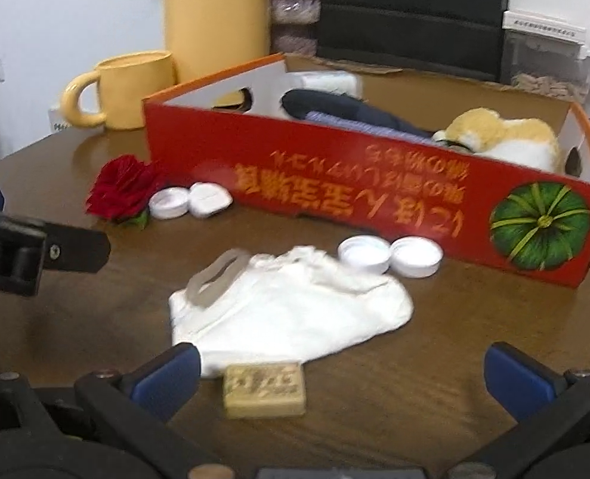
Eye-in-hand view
Input: Estimate depth: point (552, 240). Measure in cm. Answer in JSON.
Output: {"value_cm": 22.5}
Input: I want to know how far point (327, 73) is from the camera. Measure in cm. Answer in JSON.
Output: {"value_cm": 41.1}
Input: depth check: point (186, 223) beyond point (107, 339)? Answer in JSON.
Output: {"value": true}
Input: Of point (102, 222) and point (40, 85), which sits deeper in the scene? Answer in JSON.
Output: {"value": "point (40, 85)"}
